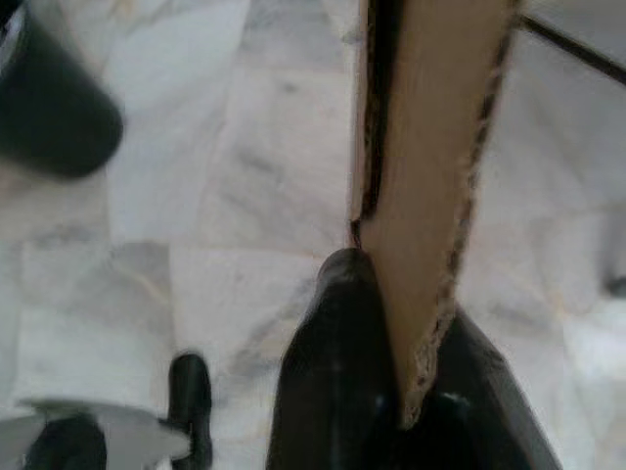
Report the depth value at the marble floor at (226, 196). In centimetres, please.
73.7 cm.
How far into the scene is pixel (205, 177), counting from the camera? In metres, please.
0.758 m.
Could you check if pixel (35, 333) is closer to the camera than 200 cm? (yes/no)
Yes.
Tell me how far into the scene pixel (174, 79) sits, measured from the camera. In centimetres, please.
83.3 cm.
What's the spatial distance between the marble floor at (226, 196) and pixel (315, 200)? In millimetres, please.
169 mm.
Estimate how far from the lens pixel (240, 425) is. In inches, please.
24.5 in.
